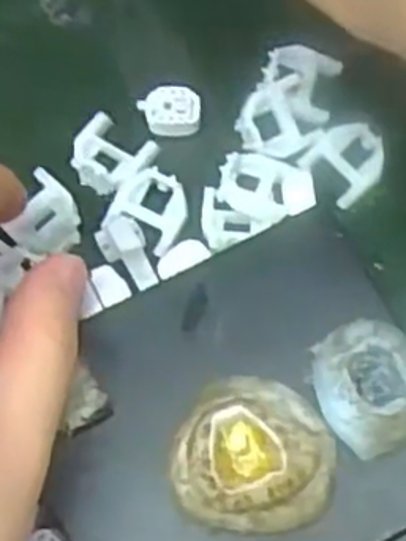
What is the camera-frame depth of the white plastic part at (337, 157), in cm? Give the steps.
Edges: (311, 171), (363, 122)
True span parallel to the image plane ≈ 2.2 cm
Apparent span = √((363 − 311)² + (171 − 122)²) = 71 px
Focal length ≈ 940 px
Depth = focal length × true span / apparent span = 940 × 2.2 / 71 = 29.1 cm
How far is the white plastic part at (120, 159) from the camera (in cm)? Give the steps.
Edges: (82, 128), (146, 167)
True span parallel to the image plane ≈ 2.3 cm
Apparent span = √((146 − 82)² + (167 − 128)²) = 75 px
Depth = focal length × true span / apparent span = 940 × 2.3 / 75 = 28.8 cm
